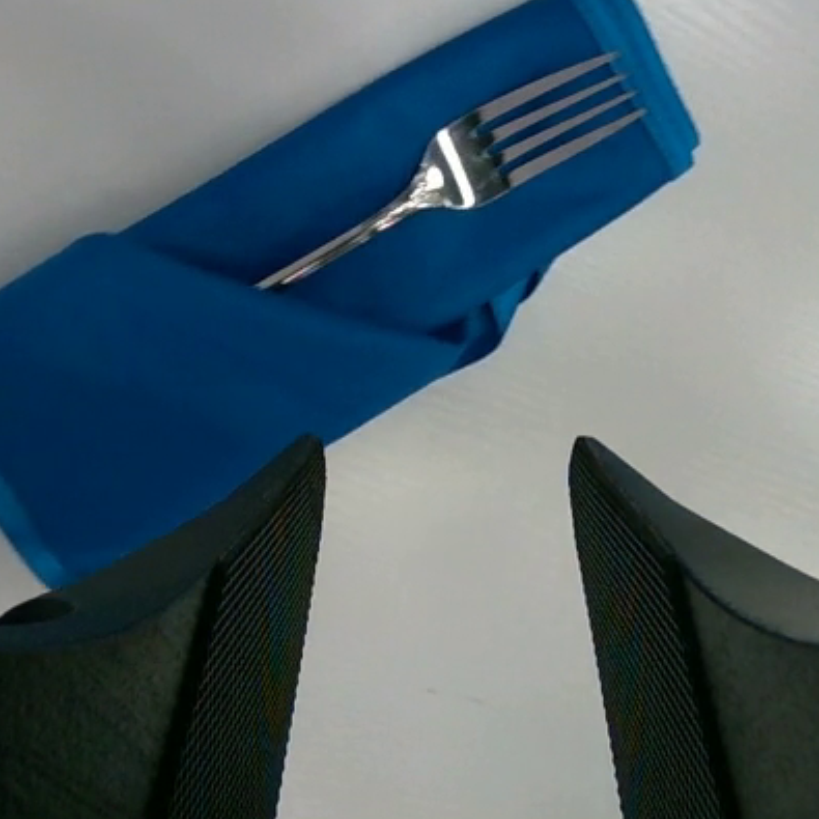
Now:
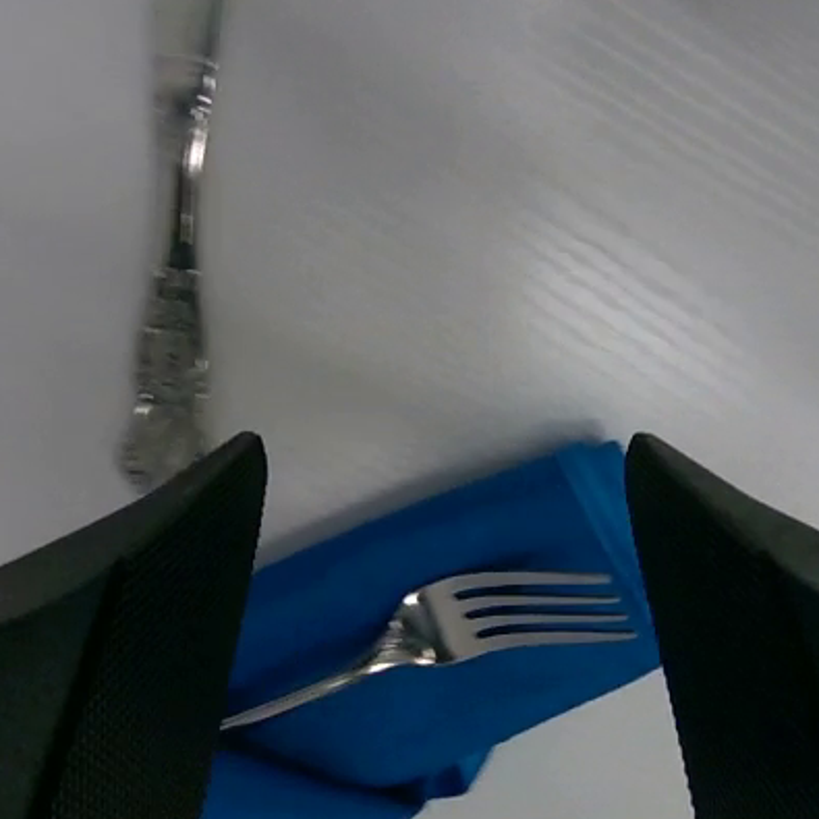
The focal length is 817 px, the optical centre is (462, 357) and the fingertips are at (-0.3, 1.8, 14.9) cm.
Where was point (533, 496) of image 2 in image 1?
[542, 21]
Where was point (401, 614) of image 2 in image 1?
[429, 156]
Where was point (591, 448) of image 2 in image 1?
out of view
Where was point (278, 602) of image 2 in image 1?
[315, 151]
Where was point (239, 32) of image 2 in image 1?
out of view
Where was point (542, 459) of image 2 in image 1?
out of view
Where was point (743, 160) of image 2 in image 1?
out of view
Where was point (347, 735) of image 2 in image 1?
[395, 280]
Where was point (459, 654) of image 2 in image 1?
[477, 200]
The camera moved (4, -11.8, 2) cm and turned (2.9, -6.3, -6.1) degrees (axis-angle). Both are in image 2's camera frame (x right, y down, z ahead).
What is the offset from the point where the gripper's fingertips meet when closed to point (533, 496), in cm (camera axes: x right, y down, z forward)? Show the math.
In image 1: (542, 21)
Lens distortion: small
Corrected for the turn = (542, 21) rotated by (-2.9, 6.3, 6.1) degrees = (665, 78)
Shift in y = 78 − 496 = -418 px
Pixels from centre = 78 − 357 = -279 px
Depth = (focal length × move down − pixels from centre × move ahead) ÷ shift = (817 × (-11.8) − (-279) × 2) ÷ (-418) = (-9640.6 − (-558)) ÷ (-418) = -9082.6 ÷ (-418) = 21.7 cm
Right of the camera = (x − centre x) × depth ÷ focal length = (533 − 462) × 21.7 ÷ 817 = 1.9 cm
Down from the camera = (y − centre y) × depth ÷ focal length = (496 − 357) × 21.7 ÷ 817 = 3.7 cm
Offset = (right, down, depth) − fingertips = (1.9, 3.7, 21.7) − (-0.3, 1.8, 14.9) = (2.2, 1.9, 6.8) cm
If I closed now, would that point be between the fingertips? no
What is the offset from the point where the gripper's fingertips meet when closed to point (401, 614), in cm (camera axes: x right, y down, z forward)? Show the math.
In image 1: (429, 156)
Lens distortion: small
Corrected for the turn = (429, 156) rotated by (-2.9, 6.3, 6.1) degrees = (538, 201)
Shift in y = 201 − 614 = -413 px
Pixels from centre = 201 − 357 = -156 px
Depth = (focal length × move down − pixels from centre × move ahead) ÷ shift = (817 × (-11.8) − (-156) × 2) ÷ (-413) = (-9640.6 − (-312)) ÷ (-413) = -9328.6 ÷ (-413) = 22.6 cm
Right of the camera = (x − centre x) × depth ÷ focal length = (401 − 462) × 22.6 ÷ 817 = -1.7 cm
Down from the camera = (y − centre y) × depth ÷ focal length = (614 − 357) × 22.6 ÷ 817 = 7.1 cm
Offset = (right, down, depth) − fingertips = (-1.7, 7.1, 22.6) − (-0.3, 1.8, 14.9) = (-1.4, 5.3, 7.7) cm
If I closed now, would that point be between the fingertips? no
